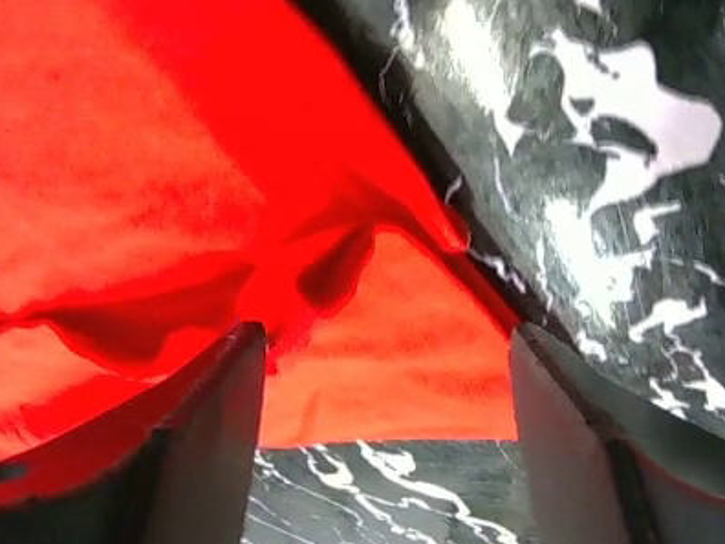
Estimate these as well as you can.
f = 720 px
Could you estimate how far the red cloth at [86, 152] is from the fingertips of the gripper? In inches, please.
3.6
